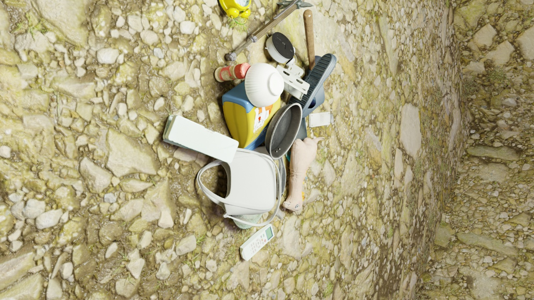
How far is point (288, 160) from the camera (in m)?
1.365
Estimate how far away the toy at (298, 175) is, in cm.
134.3
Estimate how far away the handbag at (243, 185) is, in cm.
105.3
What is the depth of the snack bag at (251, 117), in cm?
112.3
